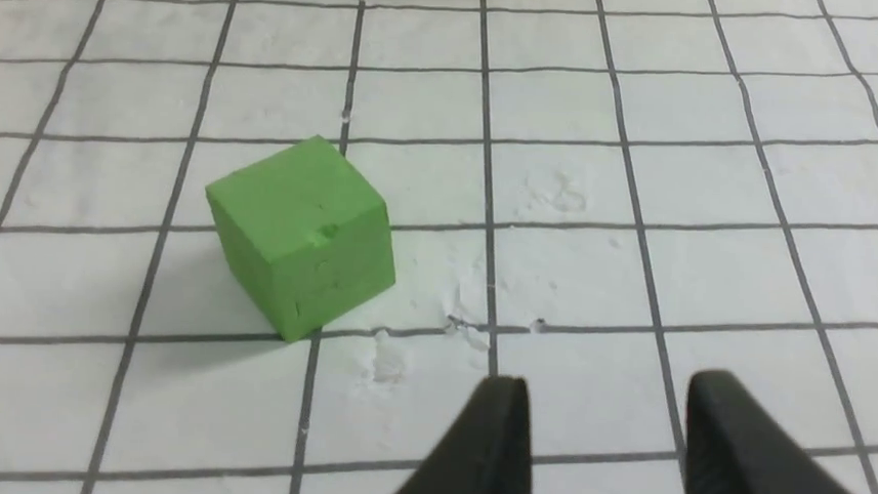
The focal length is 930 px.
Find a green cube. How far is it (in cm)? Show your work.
Pixel: (303, 236)
Opposite edges: (270, 156), (344, 313)
Size in pixels = sqrt((344 - 270)^2 + (313 - 156)^2) = 174 px
True size: about 4.7 cm
Distance from the camera = focal length * true size / size in pixels = 930 * 4.7 / 174 = 25.1 cm
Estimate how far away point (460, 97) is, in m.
0.33
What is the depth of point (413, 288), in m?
0.27
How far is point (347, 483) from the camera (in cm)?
22.4
